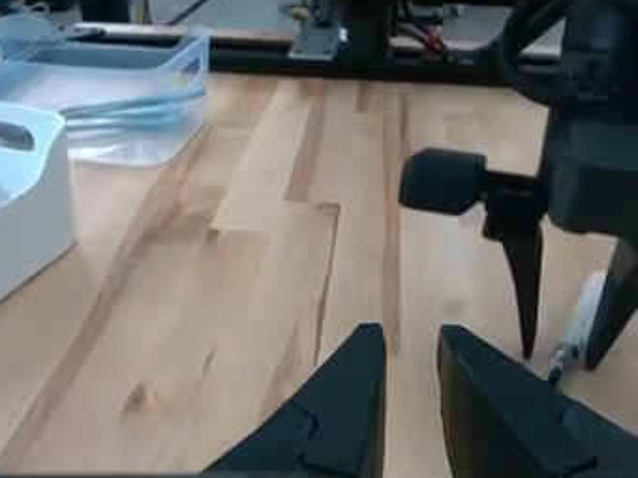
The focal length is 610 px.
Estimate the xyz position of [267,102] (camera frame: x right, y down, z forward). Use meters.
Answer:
(-0.051, -0.138, 0.619)

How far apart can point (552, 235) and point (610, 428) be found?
377 mm

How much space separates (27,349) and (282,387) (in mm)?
138

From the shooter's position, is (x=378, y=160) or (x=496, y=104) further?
(x=496, y=104)

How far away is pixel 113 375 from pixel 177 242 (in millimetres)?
120

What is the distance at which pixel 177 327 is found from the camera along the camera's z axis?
34.0cm

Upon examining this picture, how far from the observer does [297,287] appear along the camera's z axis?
0.369 meters

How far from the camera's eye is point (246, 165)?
504mm

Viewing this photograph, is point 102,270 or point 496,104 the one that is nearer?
point 102,270

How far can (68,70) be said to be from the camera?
2.025 ft

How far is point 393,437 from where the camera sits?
27.4cm

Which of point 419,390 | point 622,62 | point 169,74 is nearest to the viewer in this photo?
point 622,62

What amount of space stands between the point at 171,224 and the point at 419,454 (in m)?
0.244

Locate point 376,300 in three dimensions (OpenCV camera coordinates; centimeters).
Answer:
(3.4, 3.7, 35.8)

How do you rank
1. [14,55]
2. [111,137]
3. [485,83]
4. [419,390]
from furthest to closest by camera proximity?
1. [485,83]
2. [14,55]
3. [111,137]
4. [419,390]

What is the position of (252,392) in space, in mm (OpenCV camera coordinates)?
(-32, 75, 299)

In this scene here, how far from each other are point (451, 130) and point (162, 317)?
0.342 m

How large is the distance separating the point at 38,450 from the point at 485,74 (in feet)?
1.866

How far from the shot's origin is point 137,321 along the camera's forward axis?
13.57 inches

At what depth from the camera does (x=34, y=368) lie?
12.38 inches

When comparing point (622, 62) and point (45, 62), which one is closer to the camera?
point (622, 62)

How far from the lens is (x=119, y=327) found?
0.340 metres

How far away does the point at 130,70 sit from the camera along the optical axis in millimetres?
563
